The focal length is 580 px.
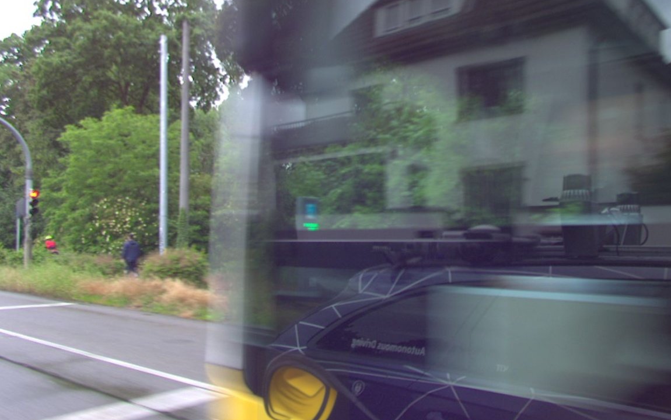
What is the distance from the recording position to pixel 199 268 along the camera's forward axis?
14.4 metres

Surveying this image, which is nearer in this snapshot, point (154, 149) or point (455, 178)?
point (455, 178)

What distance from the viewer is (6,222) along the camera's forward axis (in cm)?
3772

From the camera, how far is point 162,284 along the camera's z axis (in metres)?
13.8

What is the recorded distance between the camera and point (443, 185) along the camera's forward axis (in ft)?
48.3

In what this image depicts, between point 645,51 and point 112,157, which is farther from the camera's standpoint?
point 112,157

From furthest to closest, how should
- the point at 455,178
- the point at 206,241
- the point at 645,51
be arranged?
1. the point at 206,241
2. the point at 455,178
3. the point at 645,51

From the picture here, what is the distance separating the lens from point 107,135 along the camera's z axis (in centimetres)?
2681

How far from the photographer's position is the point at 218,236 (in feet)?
96.9

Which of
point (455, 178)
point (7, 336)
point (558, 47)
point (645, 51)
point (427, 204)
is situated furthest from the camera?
point (427, 204)

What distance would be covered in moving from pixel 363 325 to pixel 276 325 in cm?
180

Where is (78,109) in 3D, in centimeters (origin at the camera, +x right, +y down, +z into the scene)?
(-1440, -542, 3315)

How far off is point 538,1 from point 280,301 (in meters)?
9.54

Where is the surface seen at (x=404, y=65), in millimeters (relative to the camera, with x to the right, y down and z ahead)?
(158, -318, 1339)

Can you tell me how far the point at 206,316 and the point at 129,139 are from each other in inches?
854

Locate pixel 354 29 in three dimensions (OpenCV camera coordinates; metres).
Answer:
(0.04, -0.39, 1.30)

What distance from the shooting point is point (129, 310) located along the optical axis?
13458mm

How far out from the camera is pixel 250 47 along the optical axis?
5.14 feet

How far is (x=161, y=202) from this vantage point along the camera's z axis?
91.4 ft

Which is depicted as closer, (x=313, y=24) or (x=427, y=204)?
(x=313, y=24)

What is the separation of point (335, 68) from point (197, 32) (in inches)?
12.5

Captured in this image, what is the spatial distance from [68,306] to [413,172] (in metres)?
10.5

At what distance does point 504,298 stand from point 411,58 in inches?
466
